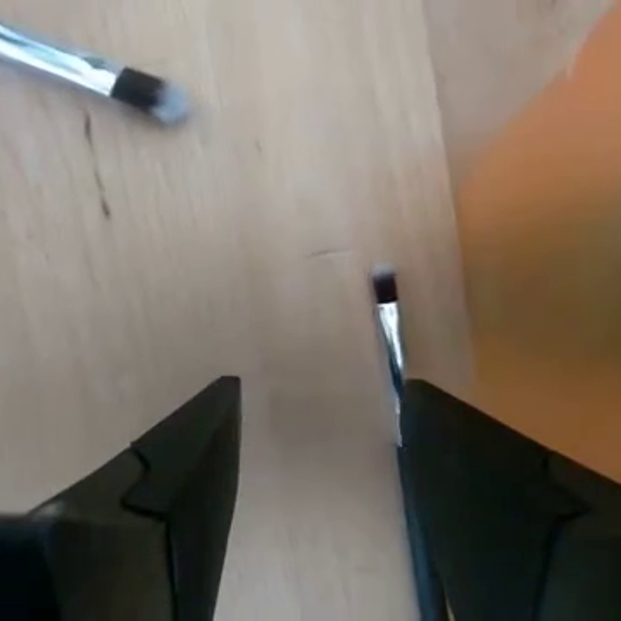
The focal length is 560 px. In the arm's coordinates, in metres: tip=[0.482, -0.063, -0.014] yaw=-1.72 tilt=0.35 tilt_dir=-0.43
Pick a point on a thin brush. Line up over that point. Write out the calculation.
Thin brush: at (388, 337)
Going straight down, the gripper lands at: (327, 401)
Offset right in the picture ≈ 0.010 m
Offset up in the picture ≈ 0.013 m
Picture right, in the arm's axes = (cos(yaw), sin(yaw)) = (cos(-1.72), sin(-1.72)) = (-0.149, -0.989)
Picture up, in the arm's axes = (-sin(yaw), cos(yaw)) = (0.989, -0.149)
Move = offset right * picture right + offset up * picture up = 0.010 * (-0.149, -0.989) + 0.013 * (0.989, -0.149) = (0.011, -0.012) m
Goal = tip + move = (0.482, -0.063) + (0.011, -0.012) = (0.493, -0.075) m
Distance to move = sqrt(0.011^2 + (-0.012)^2) = 0.016 m
Lined up before moving (within 0.02 m)? 0.016 < 0.02, so yes
